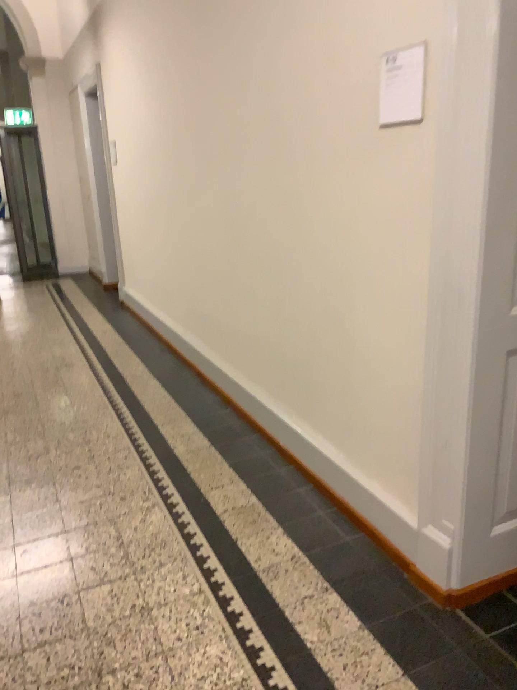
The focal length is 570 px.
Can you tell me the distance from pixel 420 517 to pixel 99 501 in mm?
1435

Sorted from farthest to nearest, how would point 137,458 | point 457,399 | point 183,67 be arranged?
1. point 183,67
2. point 137,458
3. point 457,399

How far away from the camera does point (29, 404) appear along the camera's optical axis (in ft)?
12.1

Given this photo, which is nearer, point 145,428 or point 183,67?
point 145,428

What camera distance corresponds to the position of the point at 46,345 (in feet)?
15.5

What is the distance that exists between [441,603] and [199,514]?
3.39ft

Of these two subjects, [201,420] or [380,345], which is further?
[201,420]

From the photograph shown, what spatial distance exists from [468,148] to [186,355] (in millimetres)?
3220

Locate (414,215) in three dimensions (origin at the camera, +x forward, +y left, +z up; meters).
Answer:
(1.82, -0.50, 0.39)

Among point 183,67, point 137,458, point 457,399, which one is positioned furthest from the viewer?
point 183,67

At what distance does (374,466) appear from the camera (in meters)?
2.22

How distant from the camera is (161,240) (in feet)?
15.4

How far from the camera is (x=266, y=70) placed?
2.60 meters

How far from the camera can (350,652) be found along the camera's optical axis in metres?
1.69

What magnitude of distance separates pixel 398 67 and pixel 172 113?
8.40 ft

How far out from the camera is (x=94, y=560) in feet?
7.17

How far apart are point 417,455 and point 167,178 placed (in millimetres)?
3211

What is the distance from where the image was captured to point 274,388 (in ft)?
9.88

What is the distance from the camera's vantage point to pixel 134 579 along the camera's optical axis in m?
2.08

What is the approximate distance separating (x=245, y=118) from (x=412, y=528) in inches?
81.8

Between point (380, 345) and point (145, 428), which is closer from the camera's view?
point (380, 345)

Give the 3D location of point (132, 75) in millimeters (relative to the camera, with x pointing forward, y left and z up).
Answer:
(4758, 1046, 2182)

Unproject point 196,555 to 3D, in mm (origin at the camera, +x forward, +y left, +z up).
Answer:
(2178, 232, -831)
